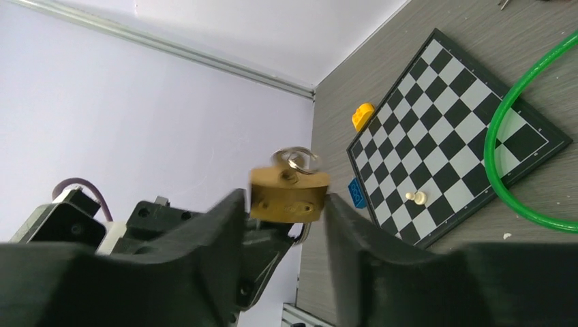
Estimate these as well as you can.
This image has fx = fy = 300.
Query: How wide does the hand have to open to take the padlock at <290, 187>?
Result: 3.7cm
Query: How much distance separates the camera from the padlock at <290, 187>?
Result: 13.8cm
